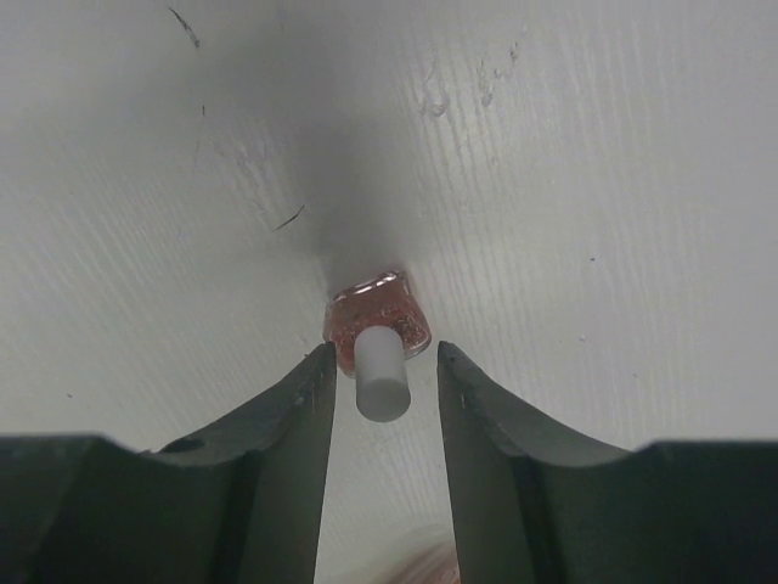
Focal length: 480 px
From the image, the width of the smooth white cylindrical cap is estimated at 0.015 m.
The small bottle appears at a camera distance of 0.168 m.
